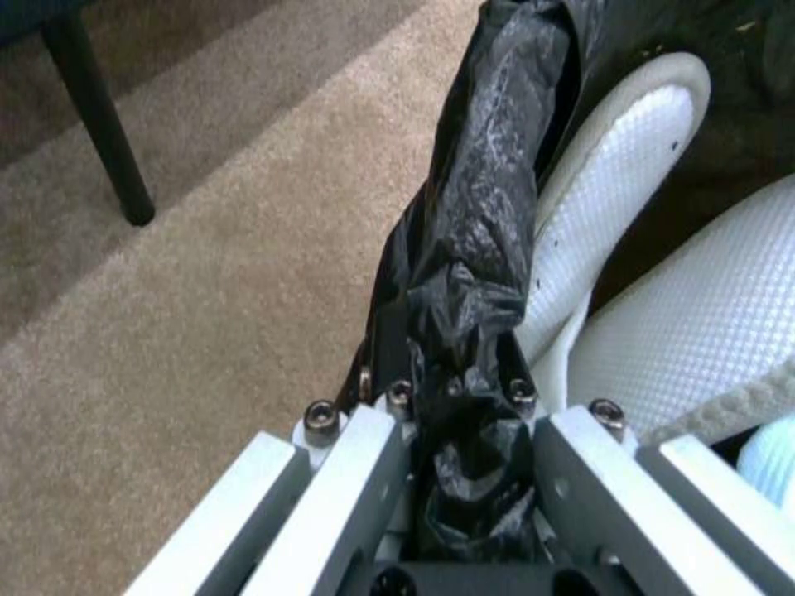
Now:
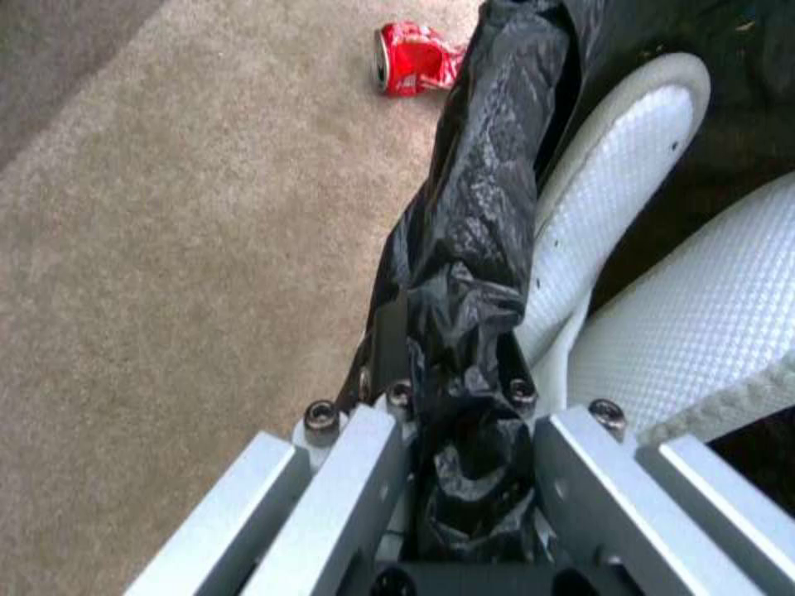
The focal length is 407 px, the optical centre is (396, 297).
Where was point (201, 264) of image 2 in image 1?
[360, 303]
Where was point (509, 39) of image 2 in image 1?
moved
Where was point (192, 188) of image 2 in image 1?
[358, 232]
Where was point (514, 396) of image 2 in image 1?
on the gripper
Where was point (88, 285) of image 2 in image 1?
[267, 293]
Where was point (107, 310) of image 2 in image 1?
[281, 320]
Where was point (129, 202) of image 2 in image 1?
[306, 229]
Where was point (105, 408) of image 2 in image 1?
[272, 408]
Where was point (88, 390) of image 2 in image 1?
[259, 387]
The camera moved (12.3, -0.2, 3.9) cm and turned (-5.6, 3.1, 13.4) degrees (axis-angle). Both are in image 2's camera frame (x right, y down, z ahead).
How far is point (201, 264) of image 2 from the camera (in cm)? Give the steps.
In image 1: (360, 303)
Lens distortion: small
With the camera's turn undone = (360, 303) rotated by (5.6, -3.1, -13.4) degrees = (335, 274)
Disparity in x = 335 - 201 = 134 px
Pixels from centre = 335 - 396 = -61 px
Depth = (focal length × move right - pixels from centre × move ahead) / disparity = (407 × 12.3 - (-61) × 3.9) / 134 = (5006.1 - (-237.9)) / 134 = 5244 / 134 = 39.1 cm
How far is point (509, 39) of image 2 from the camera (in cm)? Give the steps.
In image 1: it moved, so can't triangulate
Depth ≈ 13.6 cm
